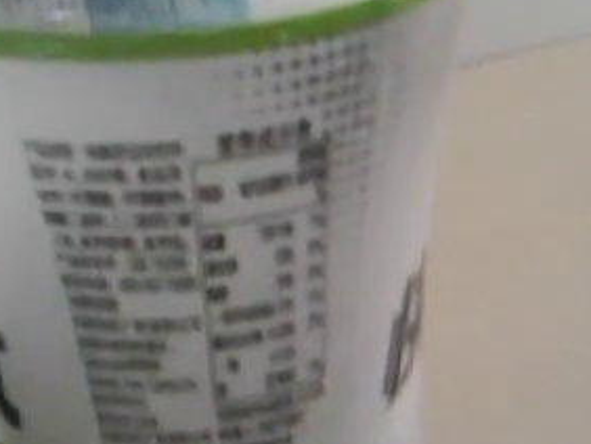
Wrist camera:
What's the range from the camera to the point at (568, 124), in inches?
It's roughly 15.7 inches from the lens.

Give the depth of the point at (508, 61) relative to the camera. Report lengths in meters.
Around 0.455 meters.

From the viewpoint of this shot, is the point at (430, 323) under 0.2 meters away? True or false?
false

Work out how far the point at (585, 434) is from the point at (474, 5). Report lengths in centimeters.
Looks like 24.0 centimeters.

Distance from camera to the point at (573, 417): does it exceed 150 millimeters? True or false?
true

